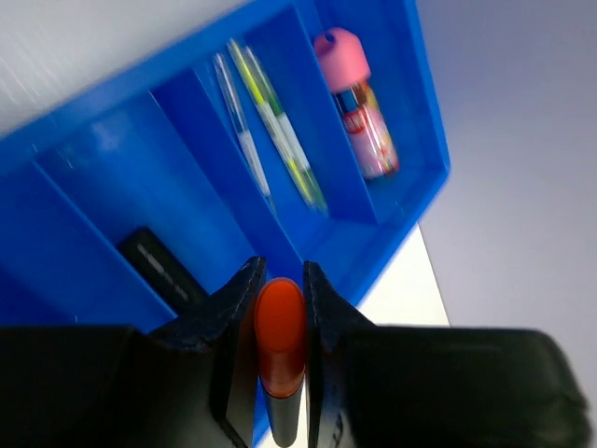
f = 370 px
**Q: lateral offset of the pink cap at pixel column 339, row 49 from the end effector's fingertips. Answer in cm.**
right 3.5 centimetres

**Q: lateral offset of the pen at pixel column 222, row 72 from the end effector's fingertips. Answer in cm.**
left 4.7 centimetres

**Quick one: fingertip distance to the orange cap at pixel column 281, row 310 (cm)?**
5.7 centimetres

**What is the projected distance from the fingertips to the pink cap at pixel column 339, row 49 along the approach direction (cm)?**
19.7 centimetres

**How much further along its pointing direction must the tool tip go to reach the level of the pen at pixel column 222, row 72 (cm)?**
15.6 centimetres

